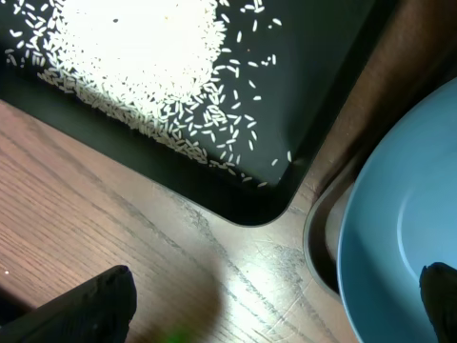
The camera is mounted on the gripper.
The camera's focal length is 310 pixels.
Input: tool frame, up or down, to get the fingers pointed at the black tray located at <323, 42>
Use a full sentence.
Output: In the tool frame, the vertical direction toward the black tray located at <323, 42> is up.
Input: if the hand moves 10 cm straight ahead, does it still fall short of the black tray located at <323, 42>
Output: yes
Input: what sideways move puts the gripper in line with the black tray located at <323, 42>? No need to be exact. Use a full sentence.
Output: Measured sideways from the fingers, the position of the black tray located at <323, 42> is 0.03 m to the right.
